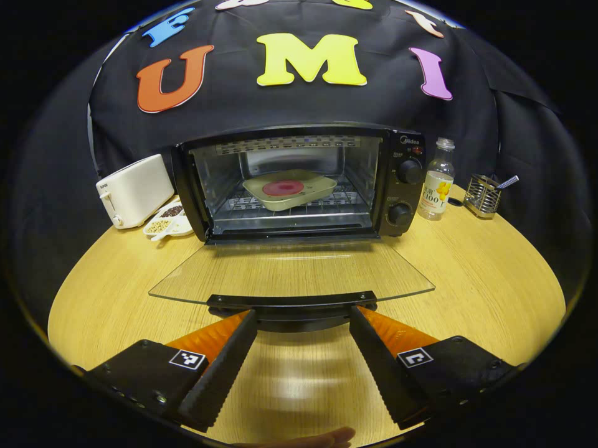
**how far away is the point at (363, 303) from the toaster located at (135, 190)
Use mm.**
Around 513 mm

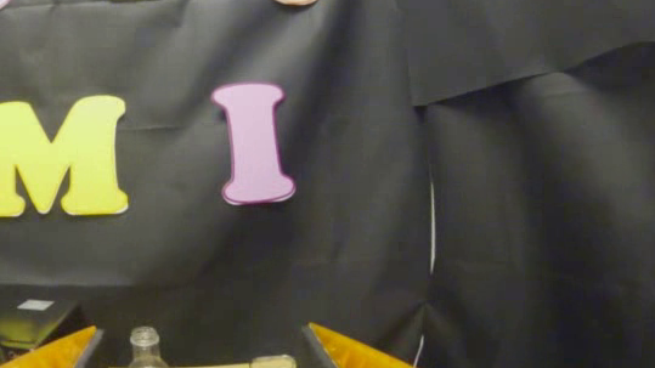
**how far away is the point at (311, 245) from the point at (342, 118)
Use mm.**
Around 340 mm

